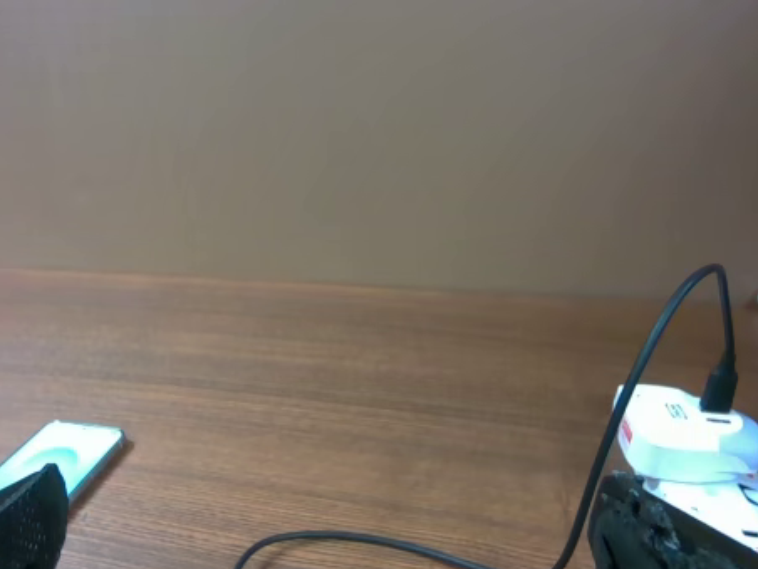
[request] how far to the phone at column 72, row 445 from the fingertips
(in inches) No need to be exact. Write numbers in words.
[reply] fourteen inches
